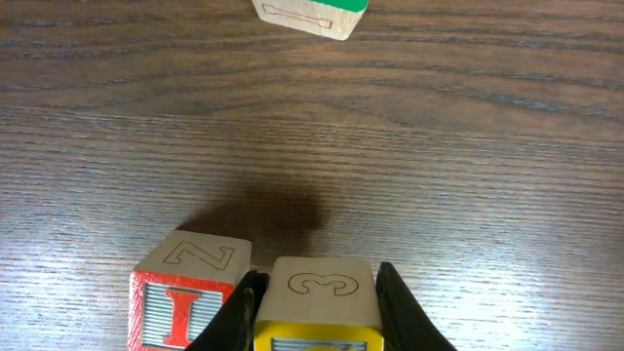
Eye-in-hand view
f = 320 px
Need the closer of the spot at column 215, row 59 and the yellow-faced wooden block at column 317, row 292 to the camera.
yellow-faced wooden block at column 317, row 292

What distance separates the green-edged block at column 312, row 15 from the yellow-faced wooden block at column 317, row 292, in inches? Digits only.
3.3

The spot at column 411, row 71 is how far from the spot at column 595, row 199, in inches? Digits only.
3.4

